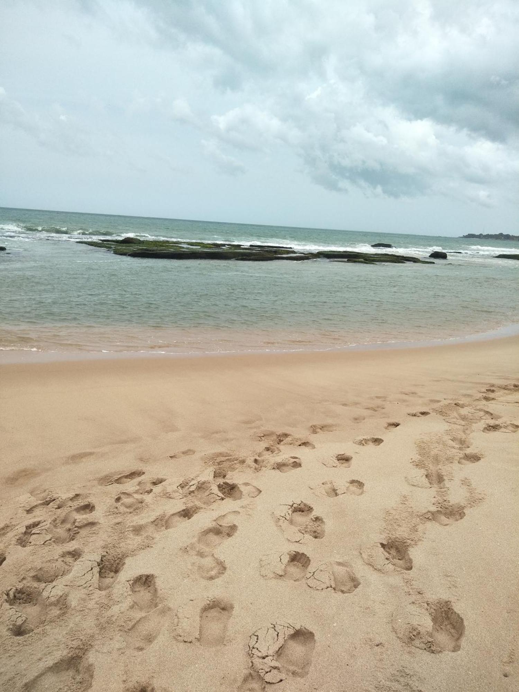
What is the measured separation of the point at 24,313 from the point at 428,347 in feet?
31.5

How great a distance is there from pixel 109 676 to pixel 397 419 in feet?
11.7

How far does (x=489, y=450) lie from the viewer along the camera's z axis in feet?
11.6

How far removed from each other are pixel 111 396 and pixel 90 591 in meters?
3.01

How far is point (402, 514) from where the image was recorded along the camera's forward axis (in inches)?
106

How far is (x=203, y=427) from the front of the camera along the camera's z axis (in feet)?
13.5

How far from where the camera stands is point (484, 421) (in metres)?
4.27

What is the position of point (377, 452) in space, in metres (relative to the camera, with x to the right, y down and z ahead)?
(1.11, 1.00, 3.57)

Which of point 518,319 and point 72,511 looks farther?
point 518,319

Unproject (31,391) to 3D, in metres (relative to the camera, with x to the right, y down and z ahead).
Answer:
(-2.92, 0.59, 4.86)

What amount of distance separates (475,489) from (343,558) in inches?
52.5

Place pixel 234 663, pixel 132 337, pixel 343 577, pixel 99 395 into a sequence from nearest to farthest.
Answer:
pixel 234 663 < pixel 343 577 < pixel 99 395 < pixel 132 337

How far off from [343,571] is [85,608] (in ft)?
4.68

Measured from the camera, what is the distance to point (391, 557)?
233 centimetres

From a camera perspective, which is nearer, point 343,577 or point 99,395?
point 343,577

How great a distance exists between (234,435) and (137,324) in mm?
5903

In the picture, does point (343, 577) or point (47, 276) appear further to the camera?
point (47, 276)

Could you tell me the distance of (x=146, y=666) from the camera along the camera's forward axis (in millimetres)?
1740

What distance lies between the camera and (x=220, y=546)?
241cm

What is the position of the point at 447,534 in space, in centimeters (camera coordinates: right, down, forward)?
(124, 124, 249)

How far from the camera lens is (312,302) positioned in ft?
42.8

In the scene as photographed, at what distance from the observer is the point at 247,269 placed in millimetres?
22656

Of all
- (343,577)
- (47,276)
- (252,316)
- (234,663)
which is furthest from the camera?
(47,276)
